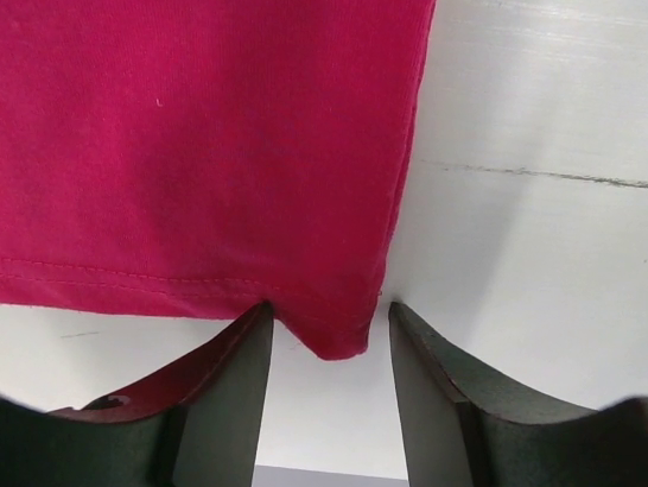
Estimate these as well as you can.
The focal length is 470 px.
**From where this photo was taken, how far away is the pink shirt seen at (178, 122)? Roughly is fine. Write "can't see it" for anything that's not in the picture.**
11 centimeters

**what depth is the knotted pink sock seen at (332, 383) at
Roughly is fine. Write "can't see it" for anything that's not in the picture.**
can't see it

**How far from pixel (621, 145) is pixel (210, 81)? Roughly is fine.**
9 centimeters

**What is the depth value of pixel (646, 355)? Roughly is fine.**
16 centimeters

